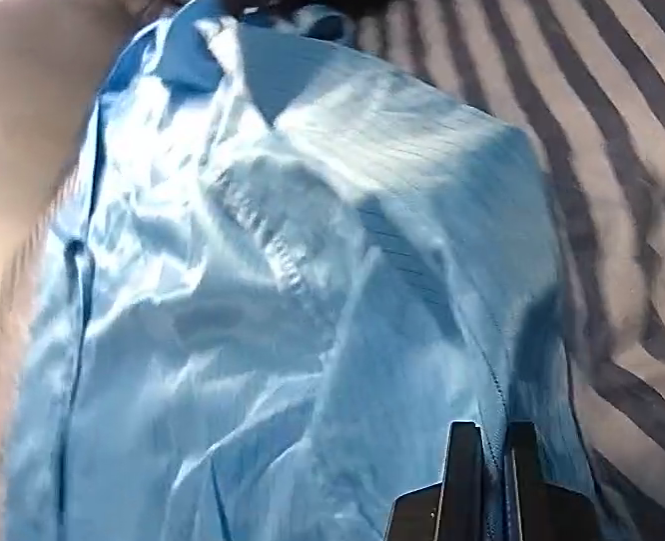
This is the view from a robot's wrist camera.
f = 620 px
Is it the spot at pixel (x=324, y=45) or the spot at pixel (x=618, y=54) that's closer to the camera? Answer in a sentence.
I'd say the spot at pixel (x=618, y=54).
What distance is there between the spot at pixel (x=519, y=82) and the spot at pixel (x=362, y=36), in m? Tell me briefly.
Best guess: 0.142 m.
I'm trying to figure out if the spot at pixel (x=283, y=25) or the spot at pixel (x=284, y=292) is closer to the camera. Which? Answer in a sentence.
The spot at pixel (x=284, y=292) sits closer.
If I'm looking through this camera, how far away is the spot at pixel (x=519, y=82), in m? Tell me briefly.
Close to 0.250 m.
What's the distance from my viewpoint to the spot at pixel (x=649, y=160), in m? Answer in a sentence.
Its depth is about 0.187 m.
